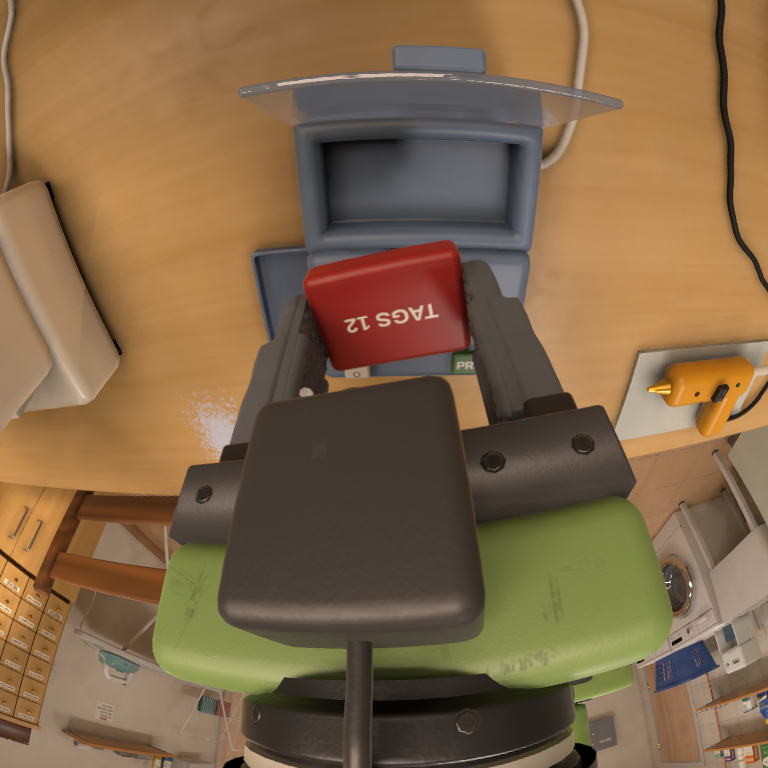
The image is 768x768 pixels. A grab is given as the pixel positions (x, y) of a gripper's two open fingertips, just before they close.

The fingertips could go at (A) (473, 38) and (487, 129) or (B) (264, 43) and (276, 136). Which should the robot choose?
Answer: A

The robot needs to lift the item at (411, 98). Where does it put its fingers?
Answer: [[430, 32], [430, 128]]

